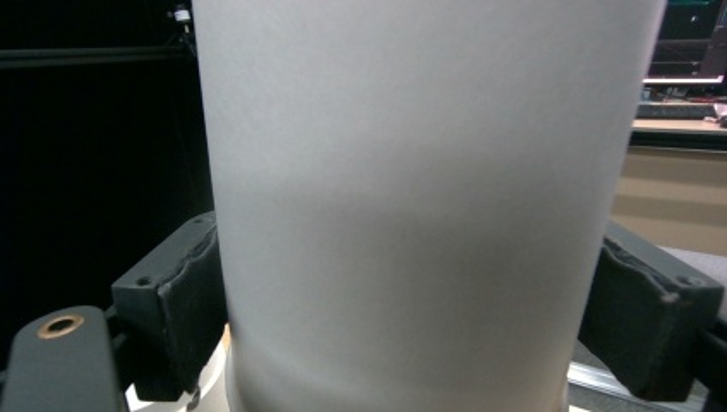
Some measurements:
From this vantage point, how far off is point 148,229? ~47.3in.
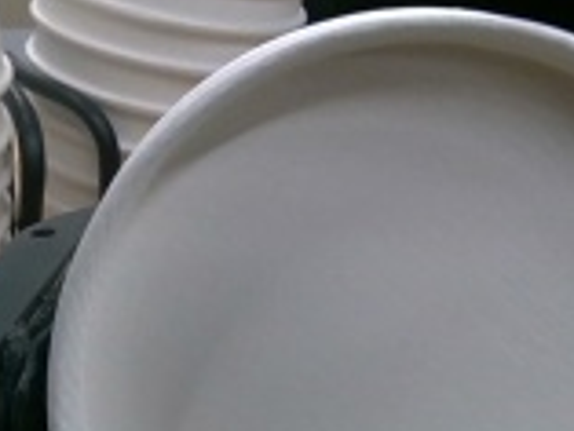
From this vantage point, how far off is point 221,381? ~3.1in.
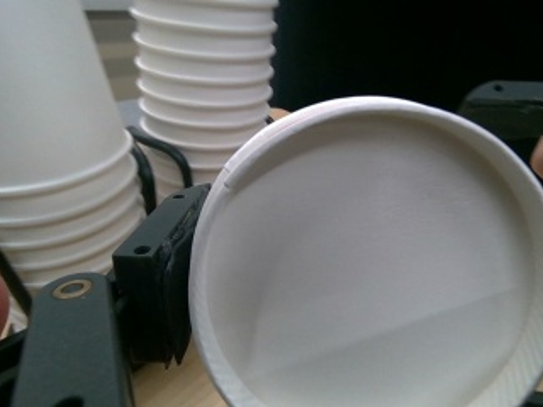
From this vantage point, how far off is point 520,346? ~2.9in.
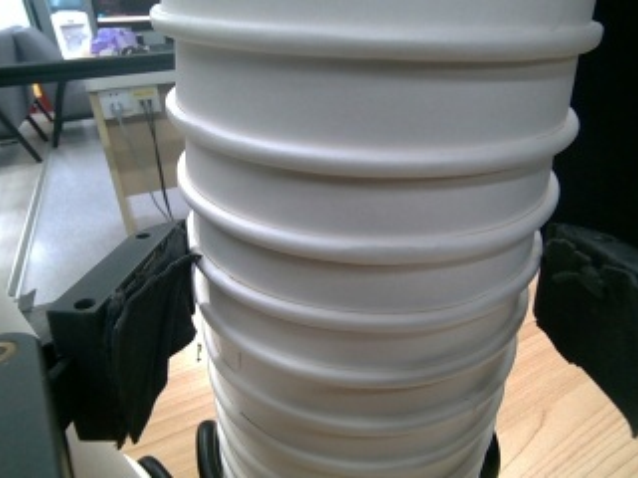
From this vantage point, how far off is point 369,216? ~2.3in.
